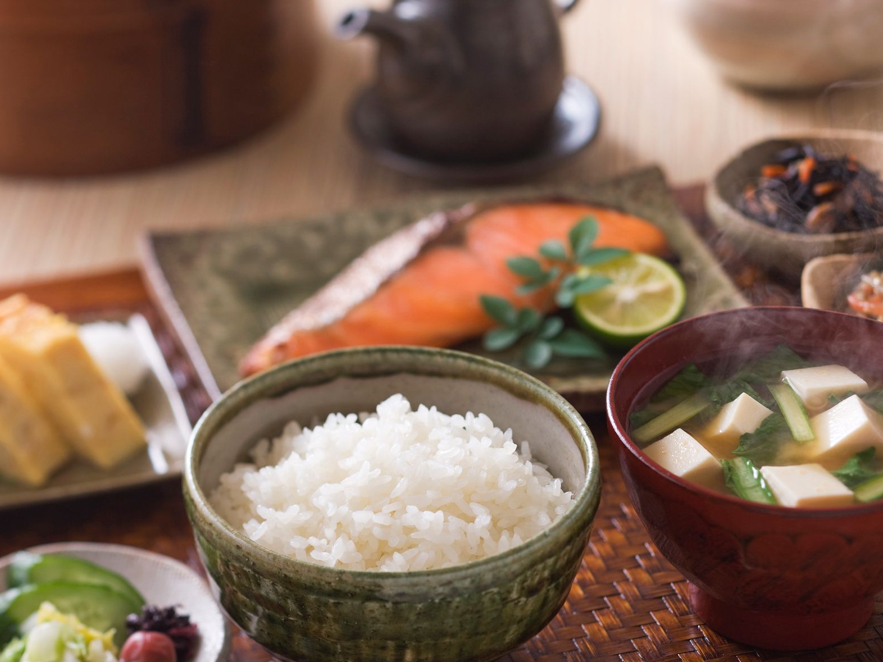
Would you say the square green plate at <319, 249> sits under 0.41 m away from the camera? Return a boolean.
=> false
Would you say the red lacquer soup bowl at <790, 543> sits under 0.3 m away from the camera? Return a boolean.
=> false
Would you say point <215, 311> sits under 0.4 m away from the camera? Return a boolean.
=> false
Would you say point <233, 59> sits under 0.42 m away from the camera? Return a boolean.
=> false
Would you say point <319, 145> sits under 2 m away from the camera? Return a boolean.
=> true
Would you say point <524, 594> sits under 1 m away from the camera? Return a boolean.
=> true
